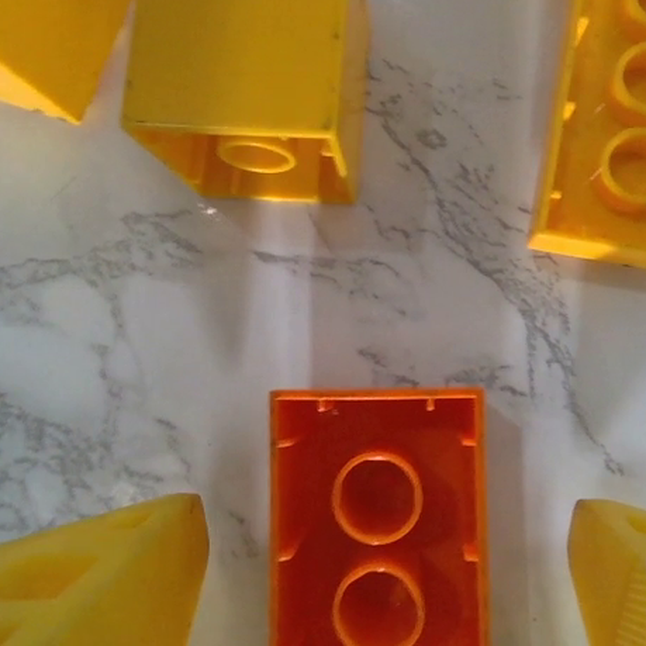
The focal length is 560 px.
Suppose the robot is aiming for the orange lego at (377, 501) but is positioned above the square yellow lego at (247, 79) by mistake. To fix this, should it move right or left?
right
Scanning the picture left to right like English text, which would you reach first, the orange lego at (377, 501) or the square yellow lego at (247, 79)?
the square yellow lego
